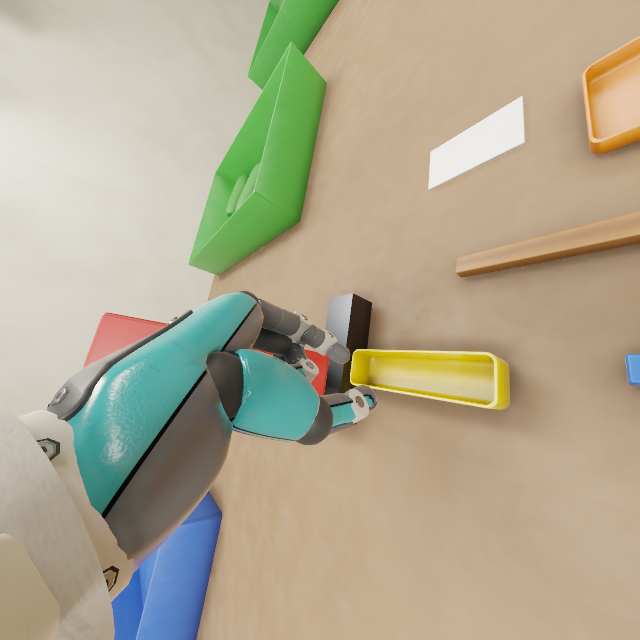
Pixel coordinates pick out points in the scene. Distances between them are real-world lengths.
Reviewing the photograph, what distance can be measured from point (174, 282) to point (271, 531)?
81.17 inches

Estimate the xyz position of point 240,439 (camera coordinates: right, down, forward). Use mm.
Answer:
(-211, 318, 642)

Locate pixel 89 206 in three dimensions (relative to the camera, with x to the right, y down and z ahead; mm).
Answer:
(-1643, -809, 1722)

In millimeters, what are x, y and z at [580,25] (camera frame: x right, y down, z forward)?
(306, -346, 284)

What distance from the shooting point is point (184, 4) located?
7.388 ft

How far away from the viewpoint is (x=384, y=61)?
1.930 ft

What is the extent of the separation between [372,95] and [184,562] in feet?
3.879

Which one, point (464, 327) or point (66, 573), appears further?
point (464, 327)

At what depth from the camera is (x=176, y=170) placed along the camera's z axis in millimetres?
2102

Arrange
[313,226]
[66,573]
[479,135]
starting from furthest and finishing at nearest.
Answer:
[313,226]
[479,135]
[66,573]

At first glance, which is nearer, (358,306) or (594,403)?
(594,403)

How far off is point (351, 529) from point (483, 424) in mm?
238

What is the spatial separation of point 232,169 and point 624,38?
1.367m

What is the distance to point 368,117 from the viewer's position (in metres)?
0.577

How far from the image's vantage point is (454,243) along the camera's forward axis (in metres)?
0.332

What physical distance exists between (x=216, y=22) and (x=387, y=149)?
11.491 ft

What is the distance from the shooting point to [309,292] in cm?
57.4

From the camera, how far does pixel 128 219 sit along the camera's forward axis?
1860 millimetres

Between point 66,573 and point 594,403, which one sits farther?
point 594,403

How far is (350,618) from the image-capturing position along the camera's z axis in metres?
0.307

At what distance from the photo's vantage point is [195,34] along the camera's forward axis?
229.7 centimetres

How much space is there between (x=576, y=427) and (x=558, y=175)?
25.8 centimetres

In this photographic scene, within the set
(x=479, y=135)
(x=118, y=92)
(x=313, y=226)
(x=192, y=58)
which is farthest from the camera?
(x=192, y=58)
